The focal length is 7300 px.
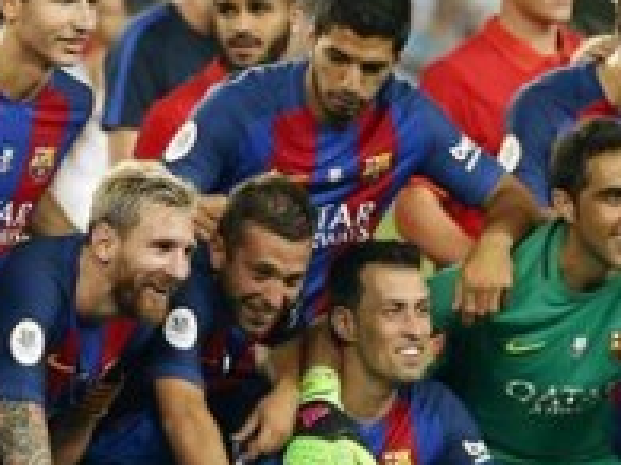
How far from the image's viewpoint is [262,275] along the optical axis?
1703 centimetres

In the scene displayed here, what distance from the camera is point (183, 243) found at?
54.6ft

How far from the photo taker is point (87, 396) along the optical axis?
57.1ft

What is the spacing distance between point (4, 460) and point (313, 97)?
2.05 meters

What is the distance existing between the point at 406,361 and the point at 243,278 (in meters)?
0.57

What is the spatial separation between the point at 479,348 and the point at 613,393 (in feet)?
3.54

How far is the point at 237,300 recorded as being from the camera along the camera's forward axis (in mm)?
17219

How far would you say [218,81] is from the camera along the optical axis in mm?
19972

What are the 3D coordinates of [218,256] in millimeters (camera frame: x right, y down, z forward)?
(-218, 56, 17251)

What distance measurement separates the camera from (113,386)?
17439 mm

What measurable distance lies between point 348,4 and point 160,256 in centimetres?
126

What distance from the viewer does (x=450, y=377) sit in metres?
19.0

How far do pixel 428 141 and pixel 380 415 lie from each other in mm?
1066

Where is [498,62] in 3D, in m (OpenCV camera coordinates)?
(0.53, -0.48, 20.47)

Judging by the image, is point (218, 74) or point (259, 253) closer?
point (259, 253)

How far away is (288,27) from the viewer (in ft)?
65.8

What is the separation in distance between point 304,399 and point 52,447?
2.06 feet

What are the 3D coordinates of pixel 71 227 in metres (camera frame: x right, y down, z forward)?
(-0.62, -0.01, 18.97)

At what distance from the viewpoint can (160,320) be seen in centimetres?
1700
